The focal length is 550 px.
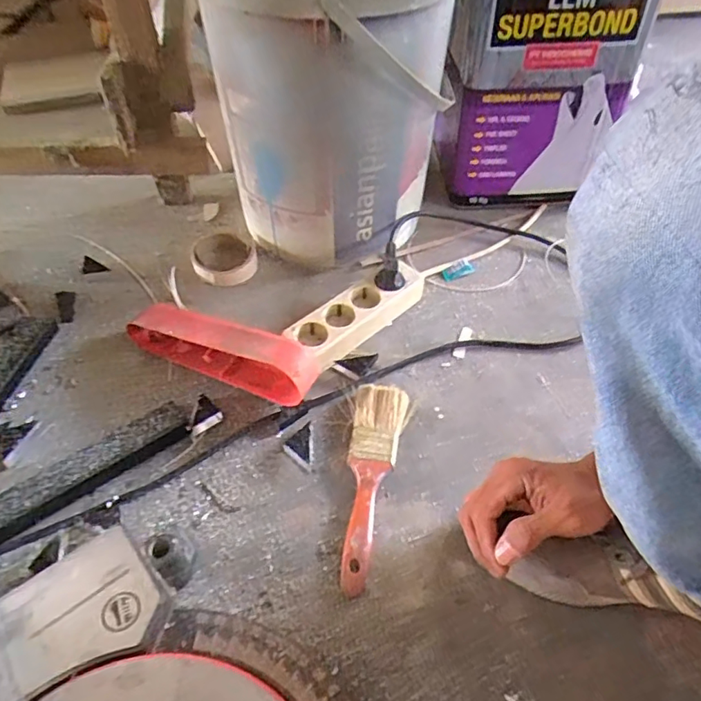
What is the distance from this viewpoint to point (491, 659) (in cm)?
45.5

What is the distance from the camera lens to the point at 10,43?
1.29m

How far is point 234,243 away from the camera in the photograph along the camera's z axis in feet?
2.56

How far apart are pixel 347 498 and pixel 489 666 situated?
18.8cm

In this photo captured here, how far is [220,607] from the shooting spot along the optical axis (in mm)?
478

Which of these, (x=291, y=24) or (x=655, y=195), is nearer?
(x=655, y=195)

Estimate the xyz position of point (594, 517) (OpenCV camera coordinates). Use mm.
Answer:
(183, 126, 415)

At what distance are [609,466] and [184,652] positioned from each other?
0.33 metres

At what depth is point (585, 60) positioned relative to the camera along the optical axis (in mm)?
684

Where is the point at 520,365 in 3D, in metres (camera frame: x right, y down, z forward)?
(0.202, 0.018, 0.655)

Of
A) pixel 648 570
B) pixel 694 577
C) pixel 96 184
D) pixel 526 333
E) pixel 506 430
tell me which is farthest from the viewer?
pixel 96 184

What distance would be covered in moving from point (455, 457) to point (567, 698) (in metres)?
0.23

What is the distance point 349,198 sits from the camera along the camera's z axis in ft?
2.24

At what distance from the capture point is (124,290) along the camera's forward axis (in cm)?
73.6

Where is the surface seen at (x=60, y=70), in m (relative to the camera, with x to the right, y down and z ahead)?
(-0.545, -0.527, 1.037)

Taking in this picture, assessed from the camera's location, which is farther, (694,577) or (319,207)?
(319,207)

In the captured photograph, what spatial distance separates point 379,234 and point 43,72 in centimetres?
76.9

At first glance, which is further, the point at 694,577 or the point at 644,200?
the point at 694,577

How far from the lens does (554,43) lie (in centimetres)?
67.2

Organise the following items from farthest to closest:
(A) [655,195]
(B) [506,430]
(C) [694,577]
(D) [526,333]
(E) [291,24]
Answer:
1. (D) [526,333]
2. (B) [506,430]
3. (E) [291,24]
4. (C) [694,577]
5. (A) [655,195]

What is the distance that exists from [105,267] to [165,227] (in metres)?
0.12

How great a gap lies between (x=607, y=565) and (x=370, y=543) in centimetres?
20.0

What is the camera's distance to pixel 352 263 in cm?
76.1
